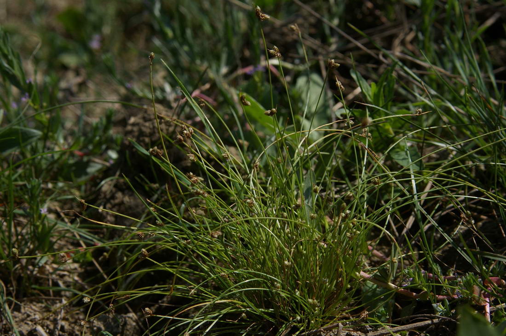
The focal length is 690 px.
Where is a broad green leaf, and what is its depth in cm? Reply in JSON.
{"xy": [310, 92], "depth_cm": 38.7}
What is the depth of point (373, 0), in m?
0.438
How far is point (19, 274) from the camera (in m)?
0.333
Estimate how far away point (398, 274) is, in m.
0.295
